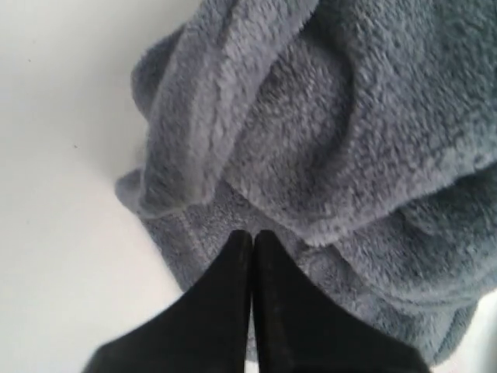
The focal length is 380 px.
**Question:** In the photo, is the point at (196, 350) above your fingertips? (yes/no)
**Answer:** no

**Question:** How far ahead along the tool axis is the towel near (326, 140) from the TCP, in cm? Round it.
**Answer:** 3 cm

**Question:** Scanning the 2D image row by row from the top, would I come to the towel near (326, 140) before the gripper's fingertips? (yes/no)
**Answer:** yes

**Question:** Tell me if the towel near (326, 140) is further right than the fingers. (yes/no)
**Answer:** yes

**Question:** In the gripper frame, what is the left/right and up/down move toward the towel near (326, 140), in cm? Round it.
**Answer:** right: 3 cm, up: 4 cm

